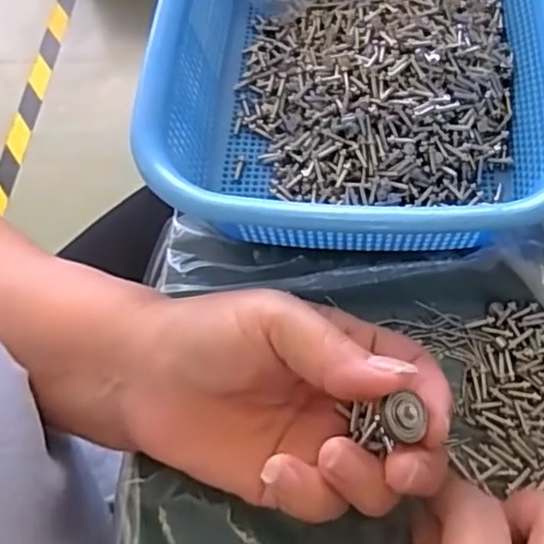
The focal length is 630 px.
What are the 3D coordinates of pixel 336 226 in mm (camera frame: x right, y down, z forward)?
(28, -20, 260)

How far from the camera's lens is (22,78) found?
56.63 inches

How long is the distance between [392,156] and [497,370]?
11.9 centimetres

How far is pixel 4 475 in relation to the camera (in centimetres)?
24.4

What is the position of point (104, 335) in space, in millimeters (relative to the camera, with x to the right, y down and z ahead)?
(-67, 23, 286)

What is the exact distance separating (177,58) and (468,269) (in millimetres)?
186

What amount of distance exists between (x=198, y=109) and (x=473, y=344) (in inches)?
7.47

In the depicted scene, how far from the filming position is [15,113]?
4.462 feet

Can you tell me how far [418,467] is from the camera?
0.226 m

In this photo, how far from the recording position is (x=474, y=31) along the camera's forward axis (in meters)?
0.342

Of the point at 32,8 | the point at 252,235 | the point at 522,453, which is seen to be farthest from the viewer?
the point at 32,8

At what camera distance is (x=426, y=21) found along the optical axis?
13.28 inches

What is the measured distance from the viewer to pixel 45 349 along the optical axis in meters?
0.299

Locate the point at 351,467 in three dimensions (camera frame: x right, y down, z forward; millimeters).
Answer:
(30, 66, 232)

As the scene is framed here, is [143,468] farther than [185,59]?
No

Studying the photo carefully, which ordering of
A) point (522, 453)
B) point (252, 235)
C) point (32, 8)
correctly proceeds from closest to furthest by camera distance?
point (522, 453) < point (252, 235) < point (32, 8)

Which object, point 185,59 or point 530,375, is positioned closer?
point 530,375

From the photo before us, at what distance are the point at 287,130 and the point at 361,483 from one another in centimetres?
19.7

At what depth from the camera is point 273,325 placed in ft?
0.824

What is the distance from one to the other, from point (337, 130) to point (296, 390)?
139mm

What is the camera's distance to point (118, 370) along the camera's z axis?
28.0 cm

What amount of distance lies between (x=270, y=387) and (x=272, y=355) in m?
0.025
